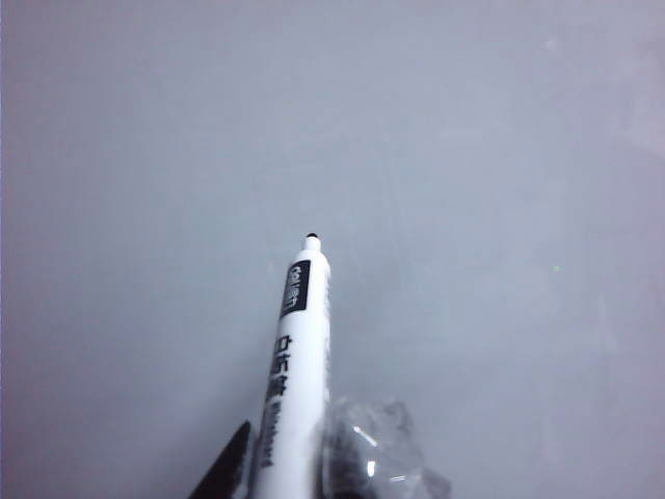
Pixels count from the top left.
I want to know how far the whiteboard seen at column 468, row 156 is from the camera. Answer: 28.0 centimeters
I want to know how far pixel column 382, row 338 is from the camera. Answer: 34.7 centimeters
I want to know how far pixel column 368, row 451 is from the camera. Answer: 8.5 centimeters
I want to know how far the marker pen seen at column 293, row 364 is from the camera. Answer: 10.7 centimeters
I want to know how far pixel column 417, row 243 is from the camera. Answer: 30.9 centimeters
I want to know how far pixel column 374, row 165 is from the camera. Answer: 29.9 centimeters
